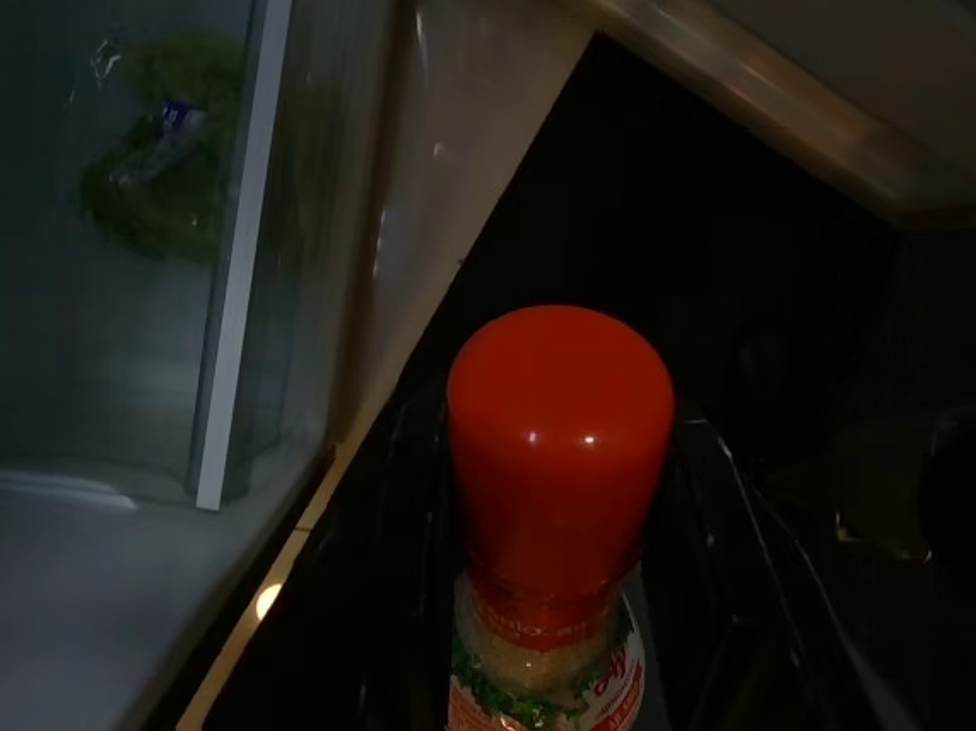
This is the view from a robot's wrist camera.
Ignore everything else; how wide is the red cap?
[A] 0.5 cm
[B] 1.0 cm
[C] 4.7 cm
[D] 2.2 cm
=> D
